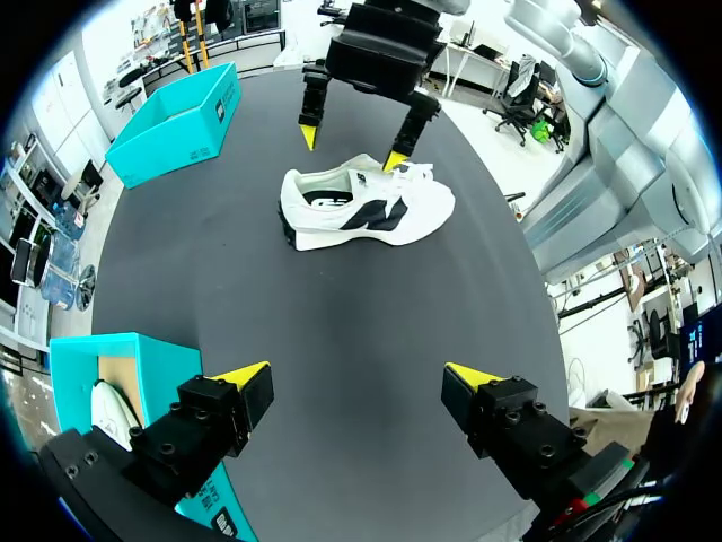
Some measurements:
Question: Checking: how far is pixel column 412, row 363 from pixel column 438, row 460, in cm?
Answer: approx 16.7 centimetres

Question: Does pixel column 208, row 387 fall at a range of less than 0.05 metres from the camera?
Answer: nope

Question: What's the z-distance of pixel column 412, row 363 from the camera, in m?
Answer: Pixel column 412, row 363 sits about 0.320 metres away.

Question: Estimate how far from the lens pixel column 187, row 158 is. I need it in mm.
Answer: About 392 millimetres.

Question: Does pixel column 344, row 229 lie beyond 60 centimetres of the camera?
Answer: nope

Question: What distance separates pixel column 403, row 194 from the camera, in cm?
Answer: 32.8 centimetres.

